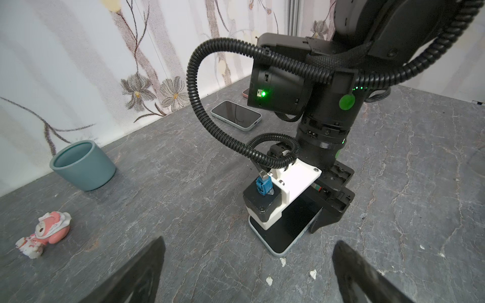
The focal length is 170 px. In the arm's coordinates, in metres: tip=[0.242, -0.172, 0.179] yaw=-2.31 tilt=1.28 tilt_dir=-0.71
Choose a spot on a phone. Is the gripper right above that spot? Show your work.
Phone: pixel (236, 115)
Where the gripper would land: (260, 299)
Error right in the image ≈ -0.044 m
Error up in the image ≈ 0.381 m
Image right, in the arm's axes = (cos(yaw), sin(yaw)) = (cos(-2.31), sin(-2.31)) = (-0.674, -0.739)
Image up, in the arm's axes = (-sin(yaw), cos(yaw)) = (0.739, -0.674)
Move = error right * image right + error up * image up = -0.044 * (-0.674, -0.739) + 0.381 * (0.739, -0.674) = (0.311, -0.224) m
New position = tip + move = (0.242, -0.172) + (0.311, -0.224) = (0.553, -0.396) m
Length of the move = sqrt(0.311^2 + (-0.224)^2) = 0.383 m
Lined up (within 0.02 m)? 0.383 >= 0.02, so no
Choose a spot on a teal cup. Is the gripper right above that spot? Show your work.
Teal cup: pixel (81, 163)
Where the gripper would land: (260, 299)
Error right in the image ≈ -0.322 m
Error up in the image ≈ 0.183 m
Image right, in the arm's axes = (cos(yaw), sin(yaw)) = (cos(-2.31), sin(-2.31)) = (-0.674, -0.739)
Image up, in the arm's axes = (-sin(yaw), cos(yaw)) = (0.739, -0.674)
Move = error right * image right + error up * image up = -0.322 * (-0.674, -0.739) + 0.183 * (0.739, -0.674) = (0.352, 0.115) m
New position = tip + move = (0.242, -0.172) + (0.352, 0.115) = (0.594, -0.057) m
Length of the move = sqrt(0.352^2 + 0.115^2) = 0.370 m
Lined up (within 0.02 m)? 0.370 >= 0.02, so no
